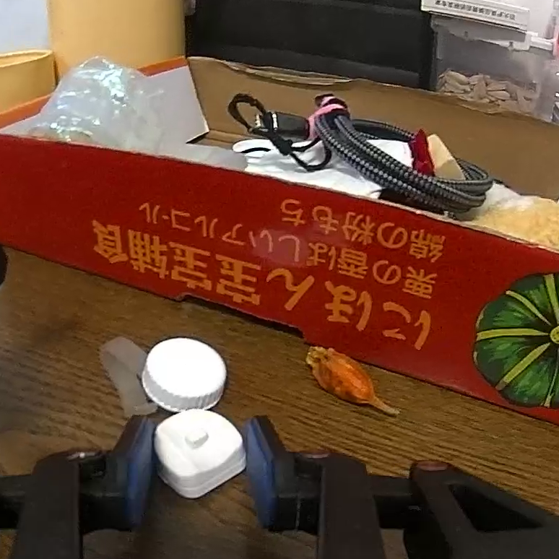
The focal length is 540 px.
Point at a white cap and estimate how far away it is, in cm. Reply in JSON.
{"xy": [184, 373], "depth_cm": 18.7}
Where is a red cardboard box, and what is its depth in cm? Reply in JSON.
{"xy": [533, 330], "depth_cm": 16.0}
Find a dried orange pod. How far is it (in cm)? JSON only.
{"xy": [341, 375], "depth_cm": 19.0}
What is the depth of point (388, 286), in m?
0.183
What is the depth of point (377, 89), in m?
0.353
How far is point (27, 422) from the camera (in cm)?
18.5
